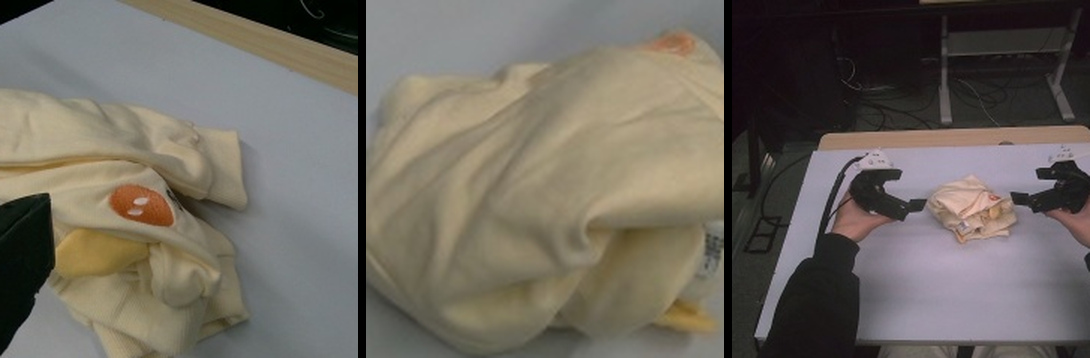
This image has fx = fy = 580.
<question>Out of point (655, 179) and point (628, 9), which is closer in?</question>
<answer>Point (655, 179)</answer>
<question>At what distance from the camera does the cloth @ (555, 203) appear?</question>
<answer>16.4 cm</answer>
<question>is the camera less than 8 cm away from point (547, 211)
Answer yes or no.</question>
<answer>No</answer>
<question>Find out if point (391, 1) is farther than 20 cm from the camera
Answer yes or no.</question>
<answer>Yes</answer>
